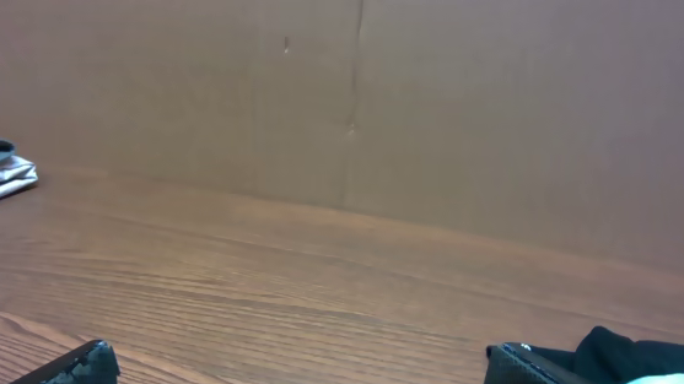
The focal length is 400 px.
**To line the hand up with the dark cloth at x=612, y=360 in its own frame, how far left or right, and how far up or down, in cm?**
26.4 centimetres right and 18.0 centimetres down.

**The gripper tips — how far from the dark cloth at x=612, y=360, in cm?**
About 37.0 centimetres.

